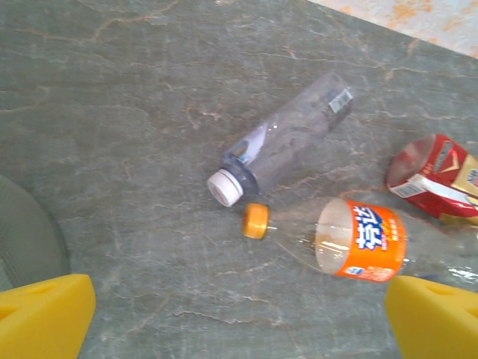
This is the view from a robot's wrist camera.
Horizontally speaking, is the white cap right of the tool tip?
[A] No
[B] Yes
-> A
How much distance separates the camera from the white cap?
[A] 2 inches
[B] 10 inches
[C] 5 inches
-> B
